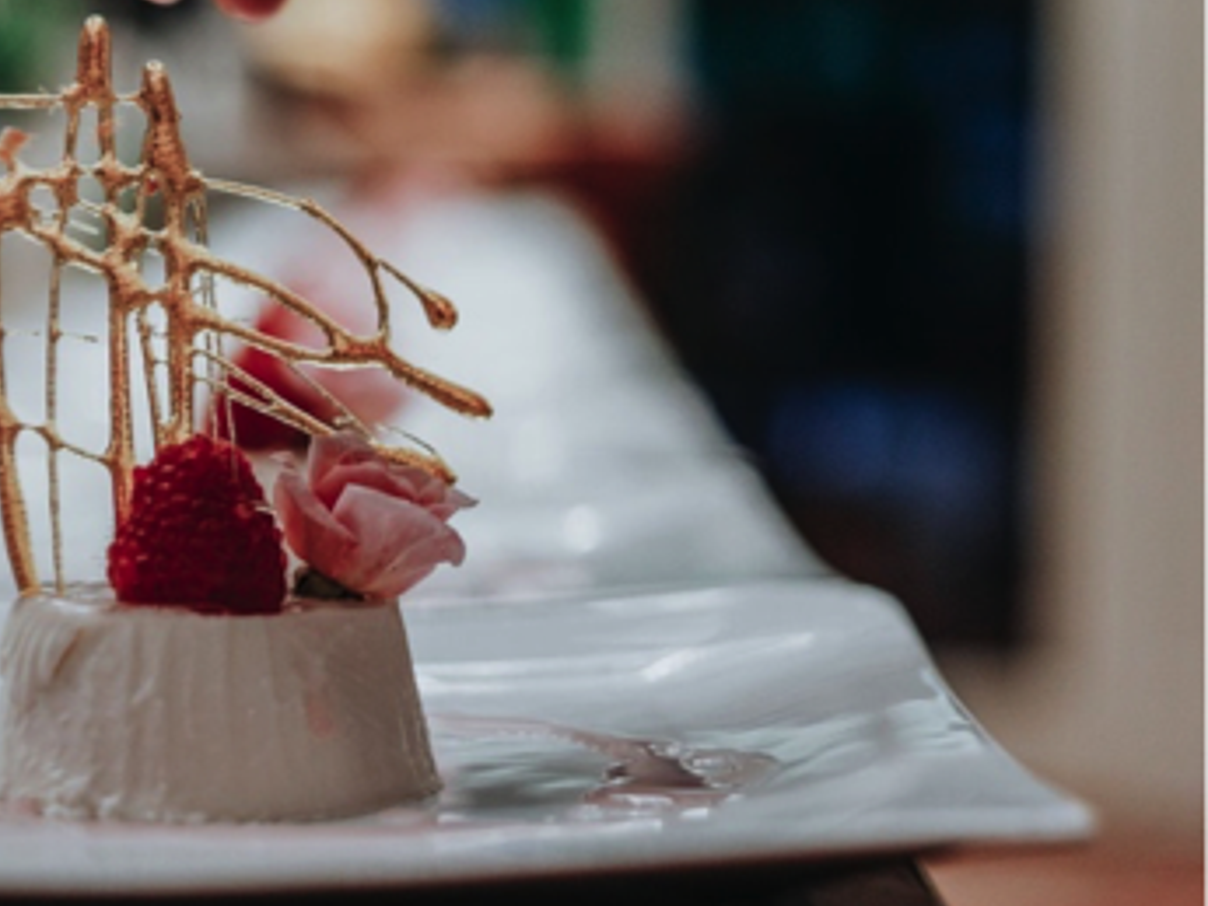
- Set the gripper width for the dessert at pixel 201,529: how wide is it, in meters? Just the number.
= 0.074
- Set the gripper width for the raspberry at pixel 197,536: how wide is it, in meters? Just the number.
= 0.025
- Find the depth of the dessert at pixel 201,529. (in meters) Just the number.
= 0.595
